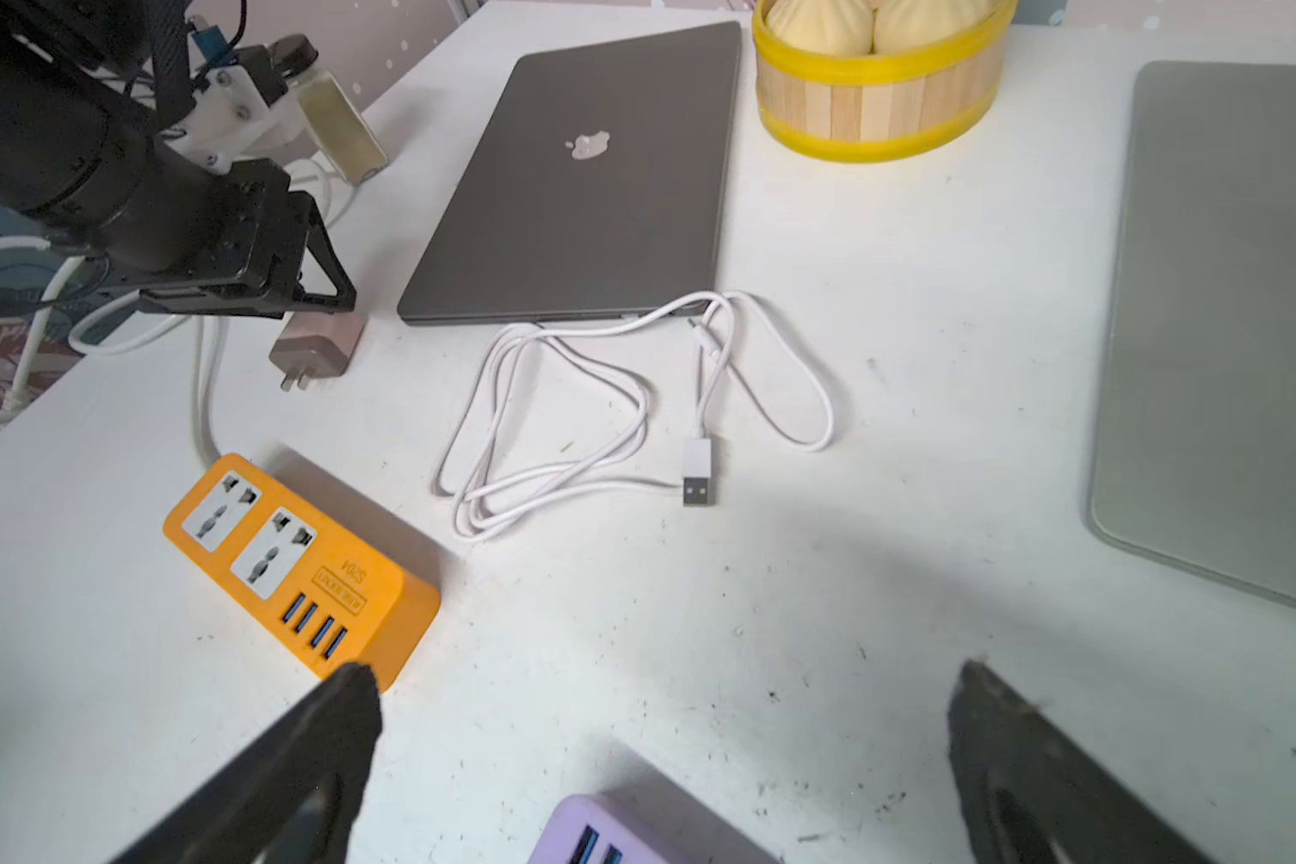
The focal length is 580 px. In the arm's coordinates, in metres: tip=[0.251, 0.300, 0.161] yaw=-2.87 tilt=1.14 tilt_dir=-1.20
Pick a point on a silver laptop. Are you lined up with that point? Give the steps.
Silver laptop: pixel (1286, 443)
Spot straight below the gripper: (739, 780)
Gap right in the image: about 0.225 m
Gap up in the image: about 0.100 m
Image right, in the arm's axes = (cos(yaw), sin(yaw)) = (cos(-2.87), sin(-2.87)) = (-0.963, -0.268)
Image up, in the arm's axes = (-sin(yaw), cos(yaw)) = (0.268, -0.963)
Move = gap right * image right + gap up * image up = 0.225 * (-0.963, -0.268) + 0.100 * (0.268, -0.963) = (-0.190, -0.157) m
New position = tip + move = (0.251, 0.300) + (-0.190, -0.157) = (0.061, 0.143) m
Length of the move = sqrt((-0.190)^2 + (-0.157)^2) = 0.246 m
Lined up (within 0.02 m)? 0.246 >= 0.02, so no
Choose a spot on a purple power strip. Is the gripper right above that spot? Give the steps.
Purple power strip: pixel (598, 845)
Spot straight below the gripper: (739, 780)
Gap right in the image: about -0.044 m
Gap up in the image: about -0.018 m
Image right, in the arm's axes = (cos(yaw), sin(yaw)) = (cos(-2.87), sin(-2.87)) = (-0.963, -0.268)
Image up, in the arm's axes = (-sin(yaw), cos(yaw)) = (0.268, -0.963)
Move = gap right * image right + gap up * image up = -0.044 * (-0.963, -0.268) + (-0.018) * (0.268, -0.963) = (0.038, 0.029) m
New position = tip + move = (0.251, 0.300) + (0.038, 0.029) = (0.289, 0.329) m
Length of the move = sqrt(0.038^2 + 0.029^2) = 0.048 m
Lined up (within 0.02 m)? 0.048 >= 0.02, so no
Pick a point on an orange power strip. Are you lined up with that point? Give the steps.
Orange power strip: pixel (329, 594)
Spot straight below the gripper: (739, 780)
Gap right in the image: about -0.174 m
Gap up in the image: about 0.063 m
Image right, in the arm's axes = (cos(yaw), sin(yaw)) = (cos(-2.87), sin(-2.87)) = (-0.963, -0.268)
Image up, in the arm's axes = (-sin(yaw), cos(yaw)) = (0.268, -0.963)
Move = gap right * image right + gap up * image up = -0.174 * (-0.963, -0.268) + 0.063 * (0.268, -0.963) = (0.184, -0.014) m
New position = tip + move = (0.251, 0.300) + (0.184, -0.014) = (0.435, 0.286) m
Length of the move = sqrt(0.184^2 + (-0.014)^2) = 0.185 m
Lined up (within 0.02 m)? 0.185 >= 0.02, so no
